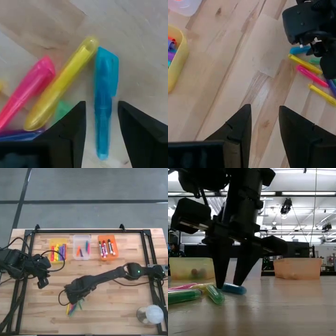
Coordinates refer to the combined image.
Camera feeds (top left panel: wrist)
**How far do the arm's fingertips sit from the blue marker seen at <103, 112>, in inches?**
0.3 inches from the fingertips.

